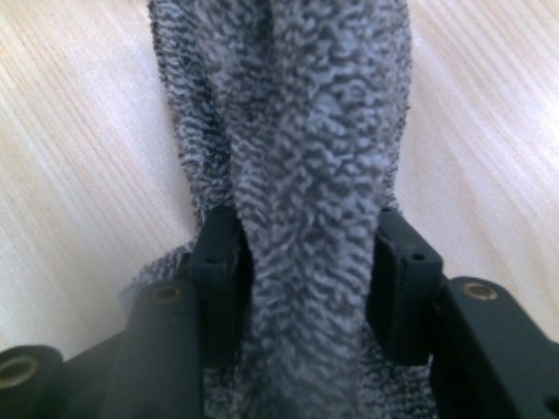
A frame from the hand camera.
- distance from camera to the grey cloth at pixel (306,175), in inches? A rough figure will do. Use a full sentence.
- The depth of the grey cloth at pixel (306,175) is 3 inches.
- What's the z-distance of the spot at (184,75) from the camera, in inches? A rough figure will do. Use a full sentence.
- The distance between the lens and the spot at (184,75) is 4 inches.
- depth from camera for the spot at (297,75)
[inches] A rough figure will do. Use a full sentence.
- Along the camera's viewing axis, the spot at (297,75) is 3 inches out.
